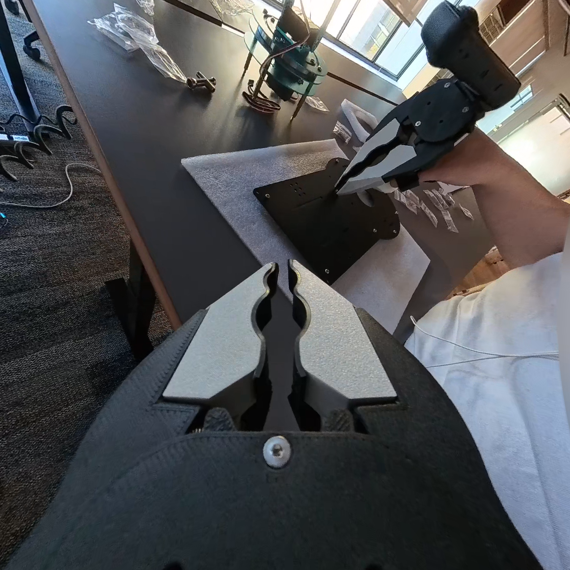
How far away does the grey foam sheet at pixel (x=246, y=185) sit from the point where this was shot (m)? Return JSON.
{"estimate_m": 0.264}
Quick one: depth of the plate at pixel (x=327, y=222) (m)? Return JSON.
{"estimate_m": 0.299}
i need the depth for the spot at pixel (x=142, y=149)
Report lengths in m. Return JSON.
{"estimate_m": 0.217}
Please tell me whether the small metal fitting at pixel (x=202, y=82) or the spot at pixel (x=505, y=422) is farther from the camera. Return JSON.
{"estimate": "small metal fitting at pixel (x=202, y=82)"}
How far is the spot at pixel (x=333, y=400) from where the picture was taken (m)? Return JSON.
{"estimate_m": 0.065}
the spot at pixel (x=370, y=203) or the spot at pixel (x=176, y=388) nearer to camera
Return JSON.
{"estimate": "spot at pixel (x=176, y=388)"}
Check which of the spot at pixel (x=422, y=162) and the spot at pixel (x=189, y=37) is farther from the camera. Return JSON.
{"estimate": "spot at pixel (x=189, y=37)"}
